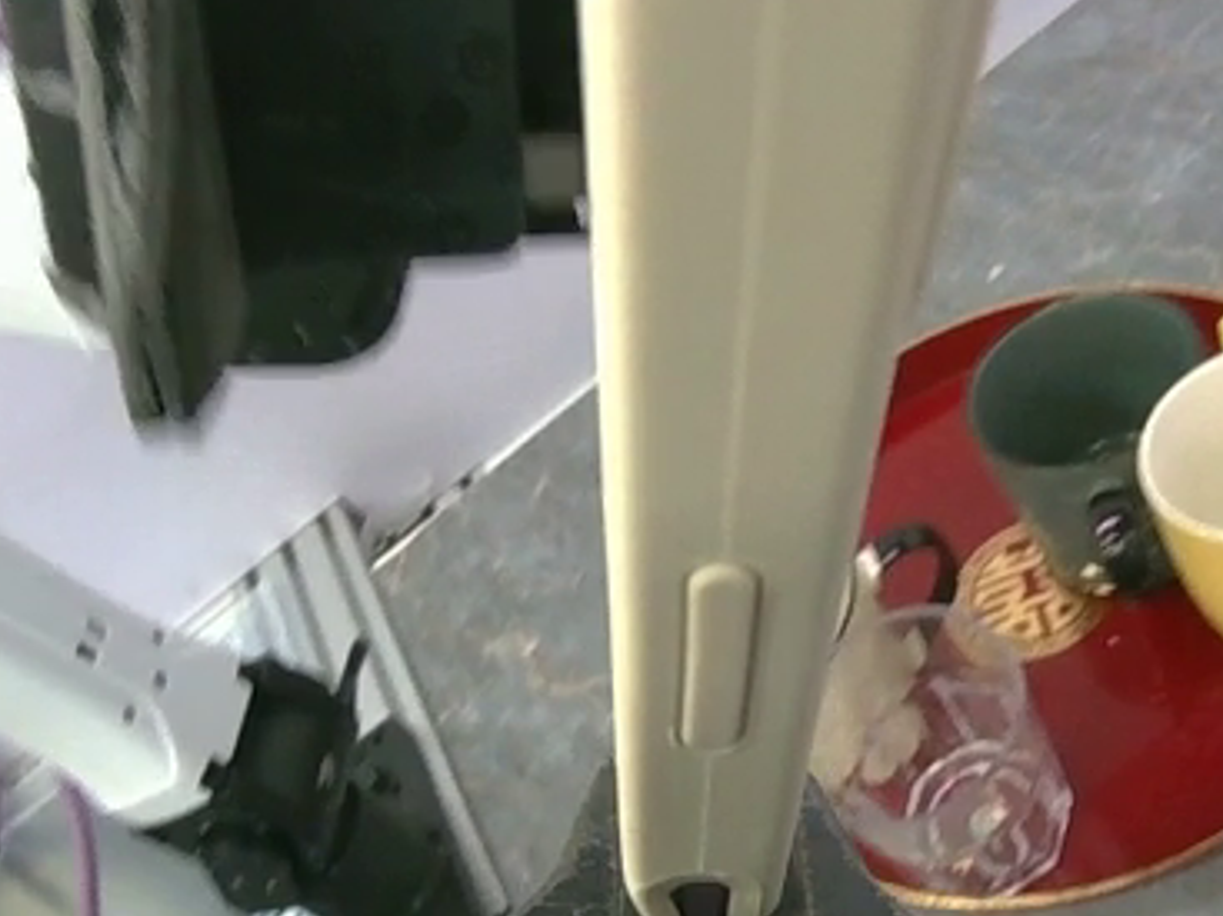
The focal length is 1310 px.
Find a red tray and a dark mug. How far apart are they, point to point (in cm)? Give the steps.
Red tray: pixel (1181, 741), depth: about 48.2 cm
Dark mug: pixel (1061, 398), depth: about 52.7 cm
Difference across the image: about 13.9 cm
Depth difference = 52.7 - 48.2 = 4.5 cm
Total distance = sqrt(difference across the image^2 + depth difference^2) = sqrt(13.9^2 + 4.5^2) = 14.6 cm
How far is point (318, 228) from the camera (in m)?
0.175
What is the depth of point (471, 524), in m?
0.768
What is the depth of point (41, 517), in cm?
76.5
